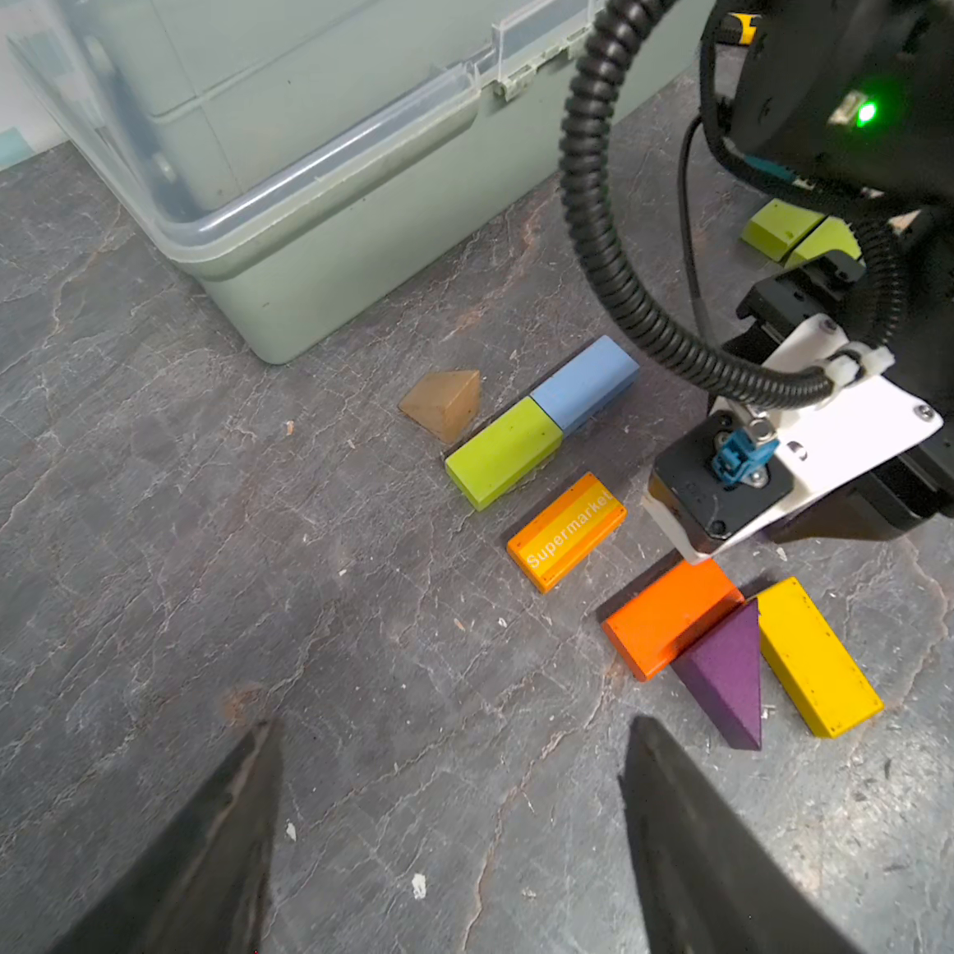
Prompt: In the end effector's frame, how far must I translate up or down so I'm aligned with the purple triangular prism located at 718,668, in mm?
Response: Go 97 mm down.

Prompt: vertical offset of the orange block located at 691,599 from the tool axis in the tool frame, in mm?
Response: The gripper's vertical error to the orange block located at 691,599, expressed in its own frame, is 90 mm down.

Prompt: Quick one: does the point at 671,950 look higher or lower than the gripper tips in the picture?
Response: In the picture, the point at 671,950 appears lower than the gripper tips.

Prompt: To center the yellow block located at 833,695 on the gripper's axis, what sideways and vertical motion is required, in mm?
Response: Go 167 mm to the right and 111 mm down.

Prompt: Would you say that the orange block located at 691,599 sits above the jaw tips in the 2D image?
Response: Yes.

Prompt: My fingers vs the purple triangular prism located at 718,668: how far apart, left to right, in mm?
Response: Just about 115 mm to the right.

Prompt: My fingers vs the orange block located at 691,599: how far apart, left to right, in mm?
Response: Just about 114 mm to the right.

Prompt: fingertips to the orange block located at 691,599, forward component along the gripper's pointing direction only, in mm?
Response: That'd be 139 mm.

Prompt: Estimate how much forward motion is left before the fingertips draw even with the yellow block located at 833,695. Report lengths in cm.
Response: Looks like 10.5 cm.

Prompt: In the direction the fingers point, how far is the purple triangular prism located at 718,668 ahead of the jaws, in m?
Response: 0.107 m or so.

